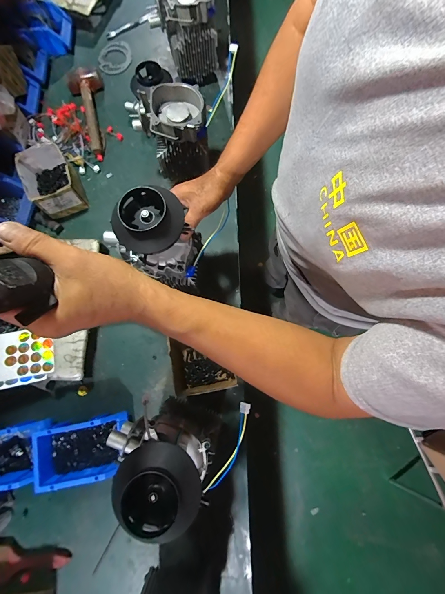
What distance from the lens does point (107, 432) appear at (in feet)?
2.004

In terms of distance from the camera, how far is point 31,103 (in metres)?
0.819

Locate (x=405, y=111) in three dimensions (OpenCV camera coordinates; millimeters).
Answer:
(105, -107, 157)

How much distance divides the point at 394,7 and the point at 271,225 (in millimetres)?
1329

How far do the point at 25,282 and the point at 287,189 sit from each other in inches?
11.44

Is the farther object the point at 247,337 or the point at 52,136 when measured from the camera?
the point at 52,136

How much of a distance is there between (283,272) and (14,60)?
1044 mm

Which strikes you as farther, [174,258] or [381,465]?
[381,465]

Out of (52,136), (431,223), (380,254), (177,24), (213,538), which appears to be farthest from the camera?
(52,136)

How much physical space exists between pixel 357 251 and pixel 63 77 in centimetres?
110.4

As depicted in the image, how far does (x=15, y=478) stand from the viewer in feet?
1.883

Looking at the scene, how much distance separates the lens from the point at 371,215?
0.640 ft

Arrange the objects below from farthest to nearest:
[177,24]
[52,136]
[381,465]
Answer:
1. [381,465]
2. [52,136]
3. [177,24]

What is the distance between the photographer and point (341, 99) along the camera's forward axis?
0.667ft

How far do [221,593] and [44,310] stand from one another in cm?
70.7

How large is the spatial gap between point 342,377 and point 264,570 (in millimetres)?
1323

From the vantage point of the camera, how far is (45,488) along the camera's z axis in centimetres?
54.5

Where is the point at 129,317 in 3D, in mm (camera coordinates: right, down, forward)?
(-87, 19, 256)

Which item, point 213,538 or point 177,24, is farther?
point 177,24

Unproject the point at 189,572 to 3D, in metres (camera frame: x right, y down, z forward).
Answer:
(-0.061, 0.508, 0.504)

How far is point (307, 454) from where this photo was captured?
128.6cm

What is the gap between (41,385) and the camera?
60.1cm

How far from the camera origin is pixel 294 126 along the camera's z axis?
291mm
